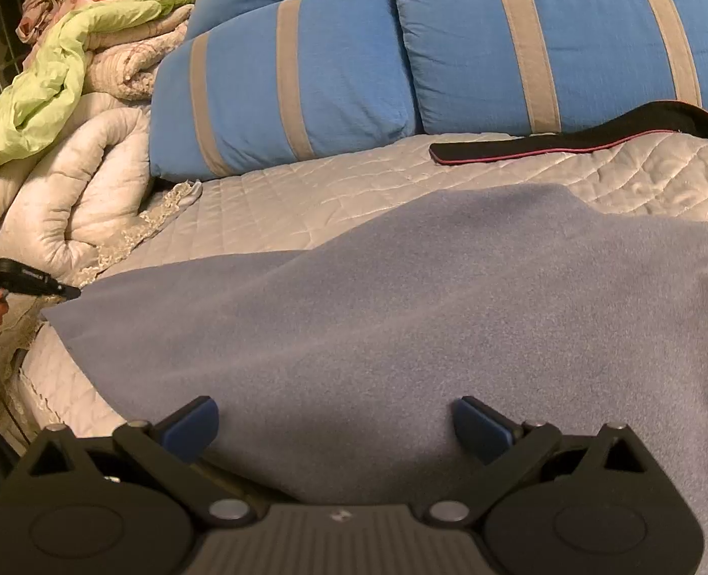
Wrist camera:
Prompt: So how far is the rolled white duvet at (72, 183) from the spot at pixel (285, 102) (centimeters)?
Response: ~46.2 cm.

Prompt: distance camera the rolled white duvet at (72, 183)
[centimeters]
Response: ~58.1 cm.

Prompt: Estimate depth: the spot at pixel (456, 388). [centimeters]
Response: ~15.2 cm.

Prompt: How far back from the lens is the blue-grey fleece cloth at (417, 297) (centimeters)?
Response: ~20.5 cm.

